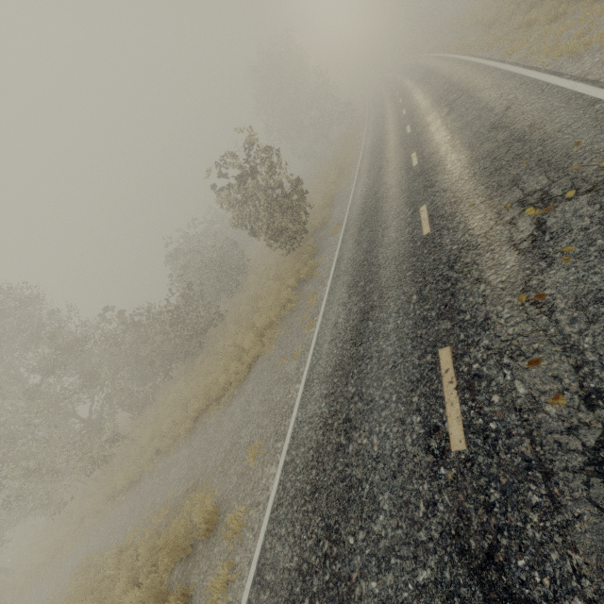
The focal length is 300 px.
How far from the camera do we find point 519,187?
5.58 meters

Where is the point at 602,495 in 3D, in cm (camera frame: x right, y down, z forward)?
(236, 152, 237)

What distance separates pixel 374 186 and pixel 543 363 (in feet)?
37.3

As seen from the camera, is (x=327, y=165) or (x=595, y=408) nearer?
(x=595, y=408)

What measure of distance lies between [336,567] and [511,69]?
46.2 ft

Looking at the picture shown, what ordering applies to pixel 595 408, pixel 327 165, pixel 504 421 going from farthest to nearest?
1. pixel 327 165
2. pixel 504 421
3. pixel 595 408

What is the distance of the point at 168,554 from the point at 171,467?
5721mm

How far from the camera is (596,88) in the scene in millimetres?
5875

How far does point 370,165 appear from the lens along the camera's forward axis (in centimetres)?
1641

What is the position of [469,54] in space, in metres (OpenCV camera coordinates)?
(8.69, -12.86, 15.67)

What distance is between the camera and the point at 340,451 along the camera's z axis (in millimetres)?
4801

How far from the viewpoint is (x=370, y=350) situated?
19.2 ft

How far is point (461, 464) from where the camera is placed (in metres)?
3.28

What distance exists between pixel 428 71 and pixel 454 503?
2700cm

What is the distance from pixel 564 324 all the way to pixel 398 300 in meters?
2.94

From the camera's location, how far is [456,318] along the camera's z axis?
15.3 ft

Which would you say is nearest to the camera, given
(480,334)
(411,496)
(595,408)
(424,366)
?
(595,408)

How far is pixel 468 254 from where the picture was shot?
5.43m

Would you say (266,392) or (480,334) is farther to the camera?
(266,392)

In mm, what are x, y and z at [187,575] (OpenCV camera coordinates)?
(-2352, 5605, 6195)

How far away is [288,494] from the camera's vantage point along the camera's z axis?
203 inches

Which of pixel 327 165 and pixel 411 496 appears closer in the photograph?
pixel 411 496

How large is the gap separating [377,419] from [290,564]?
232 cm
